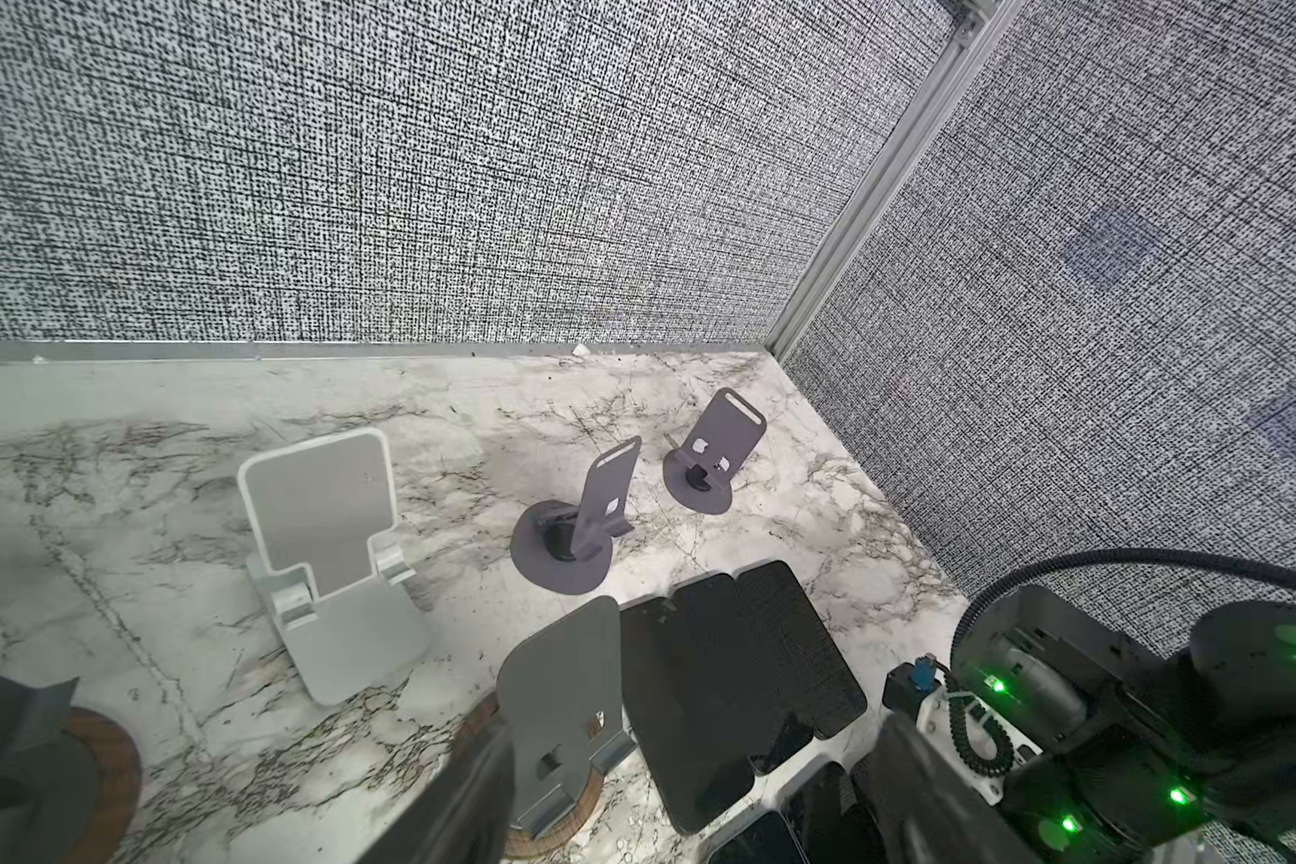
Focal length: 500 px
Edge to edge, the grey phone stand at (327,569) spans 8.8 cm.
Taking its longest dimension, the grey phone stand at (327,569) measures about 14.3 cm.
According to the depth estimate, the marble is 28.9 cm from the camera.
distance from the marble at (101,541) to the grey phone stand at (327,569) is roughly 13.4 cm
